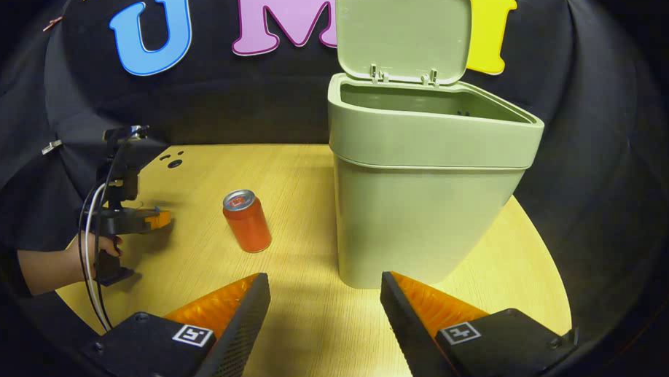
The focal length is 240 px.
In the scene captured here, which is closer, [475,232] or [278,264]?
[475,232]

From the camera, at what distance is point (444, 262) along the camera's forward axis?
0.260 metres

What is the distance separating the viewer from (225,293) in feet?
0.353

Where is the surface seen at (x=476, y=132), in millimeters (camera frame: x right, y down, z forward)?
(102, -44, 140)

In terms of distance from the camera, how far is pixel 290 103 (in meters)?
0.559

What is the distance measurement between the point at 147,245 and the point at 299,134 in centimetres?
51.6

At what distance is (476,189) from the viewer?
0.573 ft

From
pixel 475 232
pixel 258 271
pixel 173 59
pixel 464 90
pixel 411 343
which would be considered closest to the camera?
pixel 411 343

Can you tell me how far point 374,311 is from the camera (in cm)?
28.4

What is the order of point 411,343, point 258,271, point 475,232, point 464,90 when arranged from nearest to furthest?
point 411,343
point 475,232
point 464,90
point 258,271

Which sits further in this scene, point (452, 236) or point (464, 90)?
point (464, 90)

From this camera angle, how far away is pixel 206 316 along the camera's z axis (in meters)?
0.082

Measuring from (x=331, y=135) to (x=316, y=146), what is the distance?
535 mm

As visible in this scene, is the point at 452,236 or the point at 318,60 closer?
the point at 452,236

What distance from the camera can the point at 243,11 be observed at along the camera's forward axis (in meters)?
0.339

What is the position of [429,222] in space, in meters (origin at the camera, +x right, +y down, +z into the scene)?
(0.089, 0.036, 0.204)

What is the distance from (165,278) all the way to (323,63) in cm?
59.6

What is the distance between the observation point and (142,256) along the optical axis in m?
0.331

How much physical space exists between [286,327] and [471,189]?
293mm

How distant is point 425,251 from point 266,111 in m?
0.546

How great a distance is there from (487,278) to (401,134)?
332mm

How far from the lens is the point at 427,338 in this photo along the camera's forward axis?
0.071 m

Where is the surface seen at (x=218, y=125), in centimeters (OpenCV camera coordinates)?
(-35.2, -21.8, 62.8)
